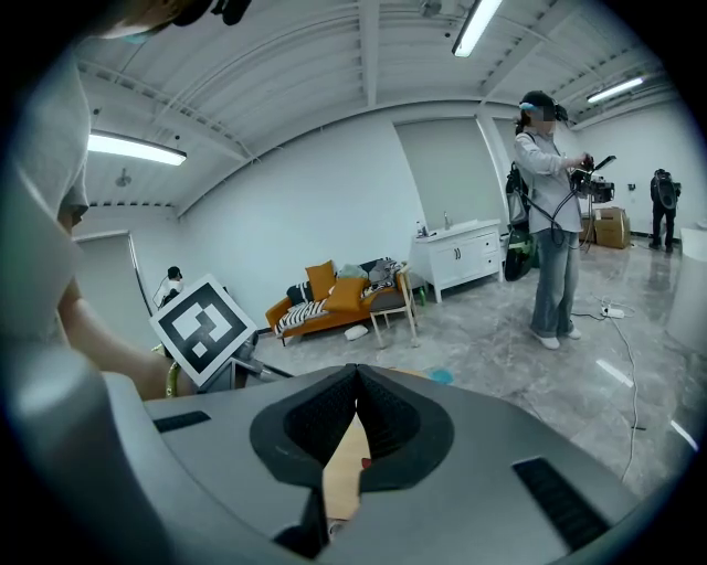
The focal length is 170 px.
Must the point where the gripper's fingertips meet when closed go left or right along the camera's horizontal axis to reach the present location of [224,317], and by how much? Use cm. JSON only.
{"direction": "left", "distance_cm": 9.3}

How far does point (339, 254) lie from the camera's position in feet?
7.46

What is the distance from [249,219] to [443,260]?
109.28 inches

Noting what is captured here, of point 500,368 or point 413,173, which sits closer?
point 500,368

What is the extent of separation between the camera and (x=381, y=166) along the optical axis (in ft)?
6.37

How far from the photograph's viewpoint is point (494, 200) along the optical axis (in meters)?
2.01

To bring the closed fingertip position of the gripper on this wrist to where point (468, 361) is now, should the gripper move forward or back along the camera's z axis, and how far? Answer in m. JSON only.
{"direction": "forward", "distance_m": 0.861}

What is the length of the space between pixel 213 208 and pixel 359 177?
8.097 feet

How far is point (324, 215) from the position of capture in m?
2.15

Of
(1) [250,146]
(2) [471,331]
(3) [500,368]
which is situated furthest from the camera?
(1) [250,146]

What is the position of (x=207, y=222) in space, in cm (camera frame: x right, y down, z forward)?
(-260.4, -108.4, 220.4)

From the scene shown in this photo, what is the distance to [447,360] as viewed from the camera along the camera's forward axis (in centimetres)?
105.5

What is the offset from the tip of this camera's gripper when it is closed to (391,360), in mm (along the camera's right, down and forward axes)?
(289, 567, 1167)

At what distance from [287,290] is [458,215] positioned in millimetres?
2775

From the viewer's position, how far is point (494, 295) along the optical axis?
61.70 inches

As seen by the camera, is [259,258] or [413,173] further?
[259,258]

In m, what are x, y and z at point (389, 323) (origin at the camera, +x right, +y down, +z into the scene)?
(0.348, 0.425, 1.747)

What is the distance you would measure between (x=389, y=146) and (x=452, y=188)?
1066 millimetres

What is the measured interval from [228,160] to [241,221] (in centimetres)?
98.2

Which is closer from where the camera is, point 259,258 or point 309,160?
point 309,160

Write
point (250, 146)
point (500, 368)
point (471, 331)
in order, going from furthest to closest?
1. point (250, 146)
2. point (471, 331)
3. point (500, 368)

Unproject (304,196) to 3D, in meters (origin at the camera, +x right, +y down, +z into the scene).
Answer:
(-0.733, -1.221, 2.095)

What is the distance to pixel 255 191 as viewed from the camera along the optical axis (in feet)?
6.84

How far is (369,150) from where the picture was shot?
1.89 metres

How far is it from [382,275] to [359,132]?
2.02 meters

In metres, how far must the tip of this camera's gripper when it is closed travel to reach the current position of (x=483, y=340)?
1.44

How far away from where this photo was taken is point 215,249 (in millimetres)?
2317
